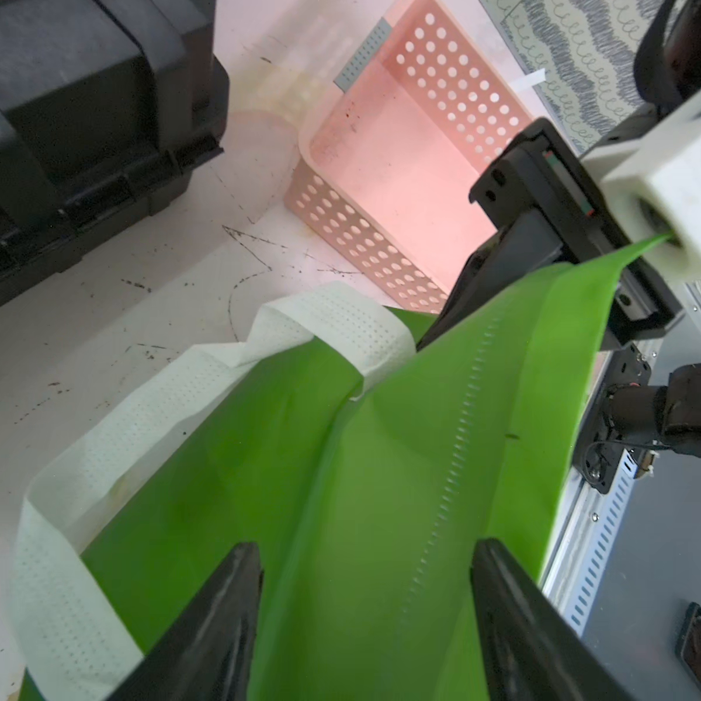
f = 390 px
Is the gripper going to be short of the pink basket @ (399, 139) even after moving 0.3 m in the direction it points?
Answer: Yep.
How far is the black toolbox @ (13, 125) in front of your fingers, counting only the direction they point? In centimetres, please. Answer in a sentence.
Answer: The forward distance from the fingertips along the tool axis to the black toolbox @ (13, 125) is 9.0 cm.
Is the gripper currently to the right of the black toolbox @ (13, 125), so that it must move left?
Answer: Yep.
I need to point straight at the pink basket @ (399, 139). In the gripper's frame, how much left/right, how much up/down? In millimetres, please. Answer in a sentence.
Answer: The in-plane displacement from the gripper axis to the pink basket @ (399, 139) amounts to 34 mm to the right and 78 mm up.
